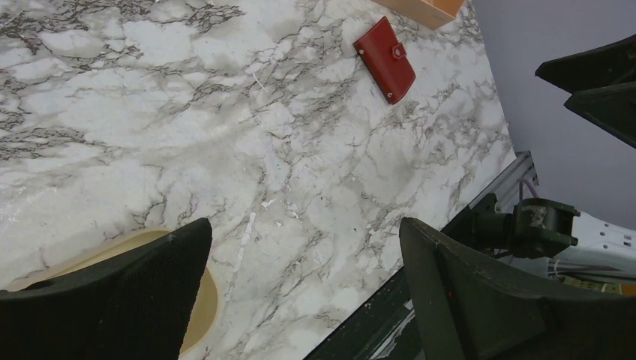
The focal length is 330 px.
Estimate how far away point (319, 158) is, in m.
0.399
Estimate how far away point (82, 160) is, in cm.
25.6
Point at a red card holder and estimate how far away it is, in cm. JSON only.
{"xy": [378, 46], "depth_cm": 45.6}
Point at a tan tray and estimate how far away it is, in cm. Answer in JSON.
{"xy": [204, 314], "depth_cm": 27.3}
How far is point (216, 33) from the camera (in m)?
0.332
